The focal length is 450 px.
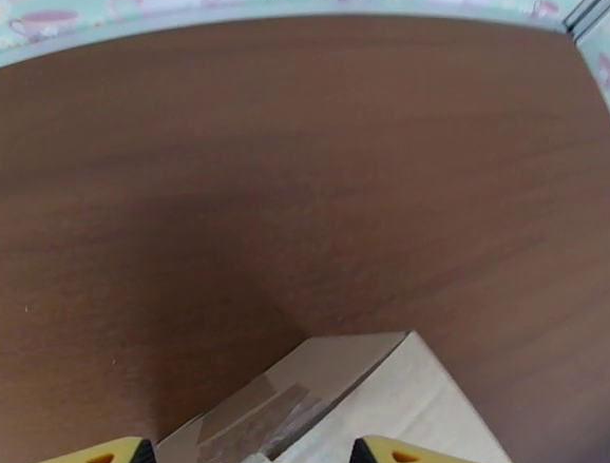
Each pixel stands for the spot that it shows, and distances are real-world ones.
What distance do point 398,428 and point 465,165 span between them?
0.299 meters

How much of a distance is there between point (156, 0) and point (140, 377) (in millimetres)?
330

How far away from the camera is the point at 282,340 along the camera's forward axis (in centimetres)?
30.3

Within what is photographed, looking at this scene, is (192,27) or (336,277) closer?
(336,277)

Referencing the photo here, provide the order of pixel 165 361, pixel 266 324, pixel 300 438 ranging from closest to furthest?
pixel 300 438 < pixel 165 361 < pixel 266 324

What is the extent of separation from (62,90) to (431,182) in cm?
31.9

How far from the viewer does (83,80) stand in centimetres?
31.9

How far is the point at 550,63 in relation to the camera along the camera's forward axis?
0.471 metres

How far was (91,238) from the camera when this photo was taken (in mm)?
289

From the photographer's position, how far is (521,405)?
0.336 metres

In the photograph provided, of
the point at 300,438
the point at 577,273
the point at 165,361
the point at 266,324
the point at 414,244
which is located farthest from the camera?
the point at 577,273

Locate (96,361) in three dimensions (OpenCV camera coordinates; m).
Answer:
(-0.139, 0.089, 0.268)

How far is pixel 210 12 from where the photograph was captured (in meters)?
0.382

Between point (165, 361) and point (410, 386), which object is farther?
point (165, 361)

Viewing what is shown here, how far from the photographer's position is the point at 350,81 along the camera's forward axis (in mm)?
377

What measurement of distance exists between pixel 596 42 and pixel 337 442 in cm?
70.8

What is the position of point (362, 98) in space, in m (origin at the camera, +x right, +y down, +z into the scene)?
(0.052, -0.115, 0.374)

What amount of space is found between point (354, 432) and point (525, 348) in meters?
0.287

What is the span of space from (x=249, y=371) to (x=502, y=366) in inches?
8.49

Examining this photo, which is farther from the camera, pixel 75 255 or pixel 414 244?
pixel 414 244

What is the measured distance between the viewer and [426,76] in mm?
402

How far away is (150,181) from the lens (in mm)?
311

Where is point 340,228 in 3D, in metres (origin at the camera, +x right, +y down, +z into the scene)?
(0.026, -0.002, 0.336)
